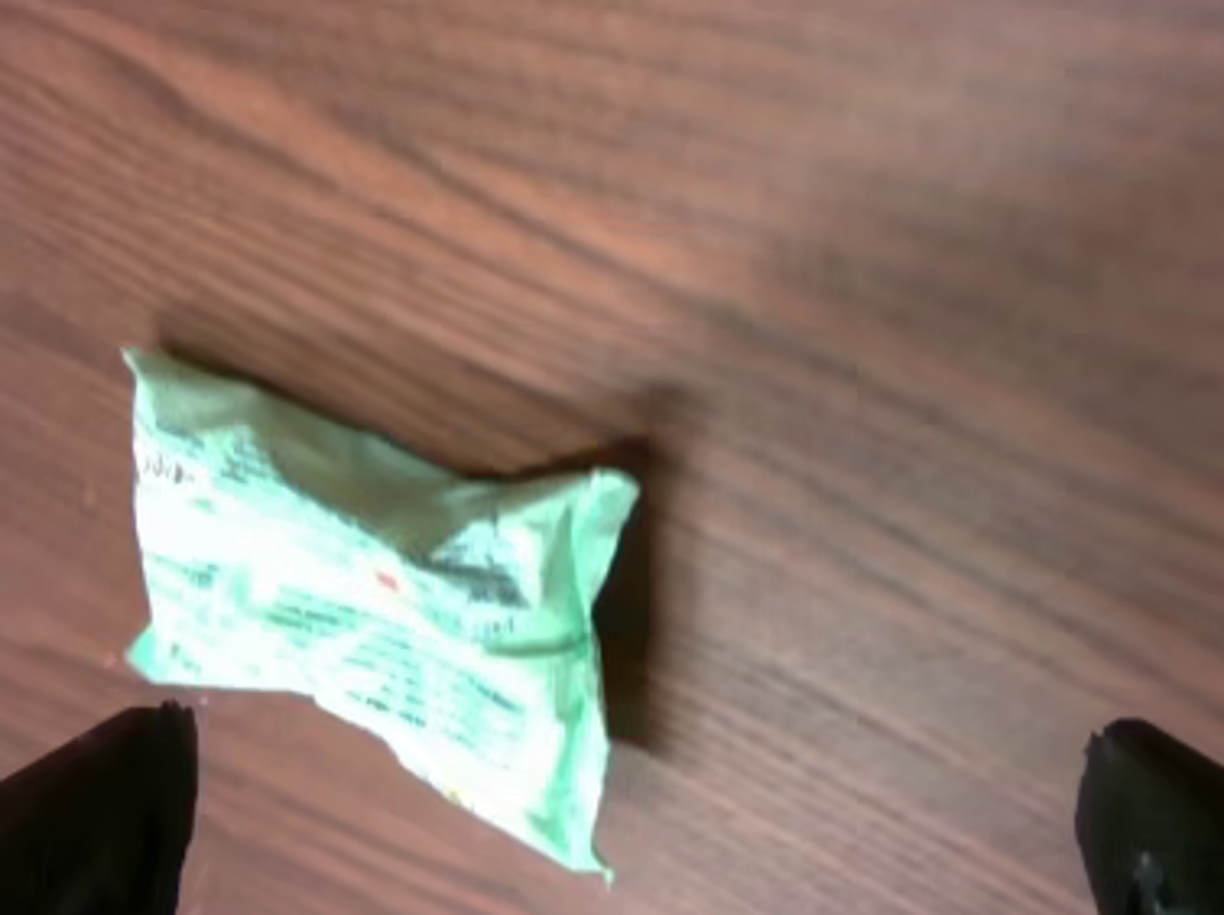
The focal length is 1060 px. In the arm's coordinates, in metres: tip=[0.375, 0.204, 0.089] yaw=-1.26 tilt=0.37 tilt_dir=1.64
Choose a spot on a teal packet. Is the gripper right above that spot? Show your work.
Teal packet: pixel (371, 582)
Where the gripper would land: (845, 411)
Offset right in the picture ≈ -0.085 m
Offset up in the picture ≈ -0.040 m
Picture right, in the arm's axes = (cos(yaw), sin(yaw)) = (cos(-1.26), sin(-1.26)) = (0.306, -0.952)
Picture up, in the arm's axes = (-sin(yaw), cos(yaw)) = (0.952, 0.306)
Move = offset right × picture right + offset up × picture up = -0.085 × (0.306, -0.952) + (-0.040) × (0.952, 0.306) = (-0.064, 0.069) m
Goal = tip + move = (0.375, 0.204) + (-0.064, 0.069) = (0.311, 0.273) m
Distance to move = √((-0.064)² + 0.069²) = 0.094 m
Lined up (within 0.02 m)? 0.094 ≥ 0.02, so no
